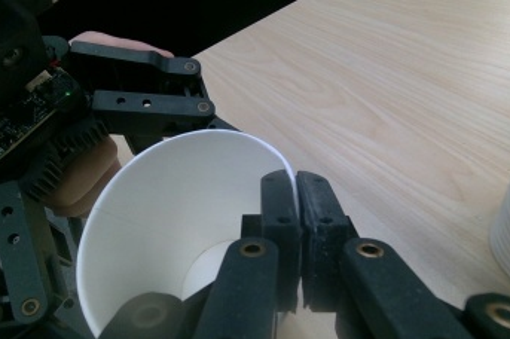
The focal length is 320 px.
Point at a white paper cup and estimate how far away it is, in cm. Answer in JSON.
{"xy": [164, 226], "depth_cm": 11.7}
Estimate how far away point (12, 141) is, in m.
0.112
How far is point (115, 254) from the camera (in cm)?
9.2
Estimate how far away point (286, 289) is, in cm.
8.1
